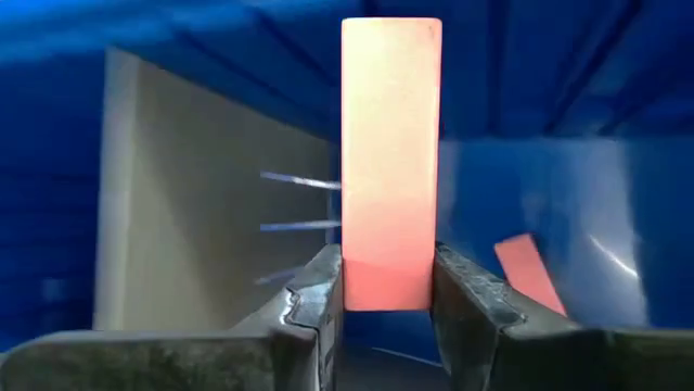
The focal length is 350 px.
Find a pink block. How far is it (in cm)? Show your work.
Location: (392, 141)
Opposite edges: (341, 164), (437, 164)
Size in the image = 437 − 341 = 96 px
Actual size ≈ 2.4 cm
Distance from the camera = focal length × actual size / size in the image = 350 × 2.4 / 96 = 8.8 cm
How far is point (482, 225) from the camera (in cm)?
25.7
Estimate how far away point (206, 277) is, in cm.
17.6
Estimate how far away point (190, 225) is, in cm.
16.7
